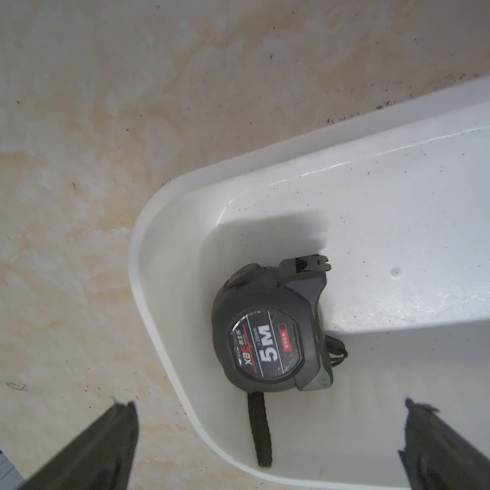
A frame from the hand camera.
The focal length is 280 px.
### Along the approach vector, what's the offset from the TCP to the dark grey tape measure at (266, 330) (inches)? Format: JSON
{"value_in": 2.1}

